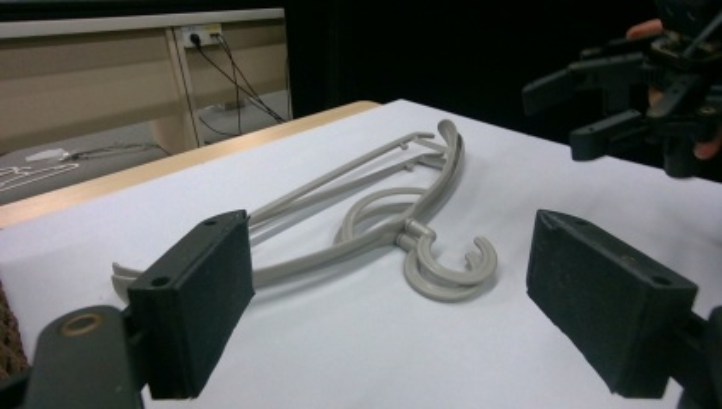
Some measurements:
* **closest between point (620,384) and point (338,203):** Point (620,384).
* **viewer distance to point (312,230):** 35.0 cm.
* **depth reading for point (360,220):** 36.3 cm.
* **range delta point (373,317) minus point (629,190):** -15.6 cm.
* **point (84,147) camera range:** 201.9 cm.
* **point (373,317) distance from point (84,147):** 236.4 cm.
